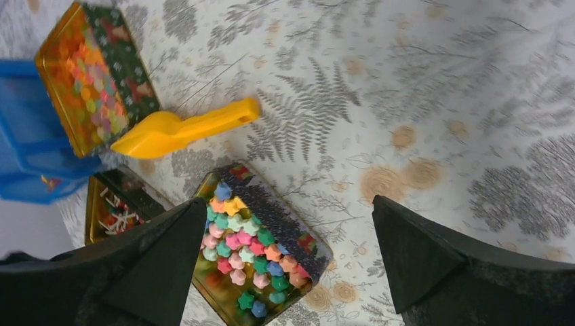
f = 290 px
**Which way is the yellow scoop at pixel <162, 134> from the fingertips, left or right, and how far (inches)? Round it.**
left 6 inches

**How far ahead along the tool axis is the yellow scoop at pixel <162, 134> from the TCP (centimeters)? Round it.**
about 18 centimeters

